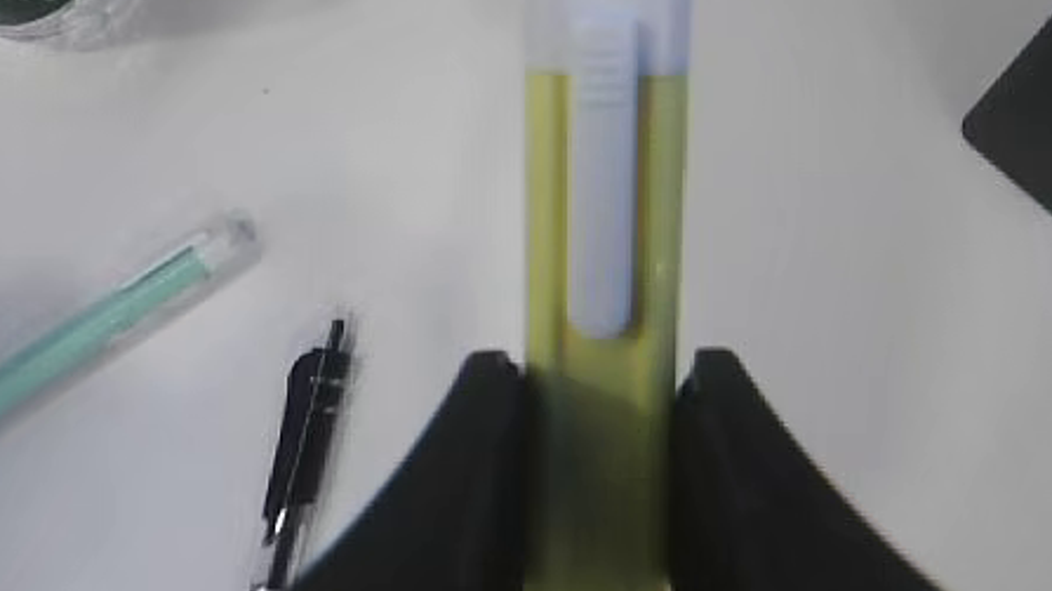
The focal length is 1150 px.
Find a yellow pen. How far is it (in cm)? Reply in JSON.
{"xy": [608, 17], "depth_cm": 10.4}
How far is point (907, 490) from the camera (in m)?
0.321
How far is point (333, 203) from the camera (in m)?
0.358
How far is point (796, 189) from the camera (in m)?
0.344
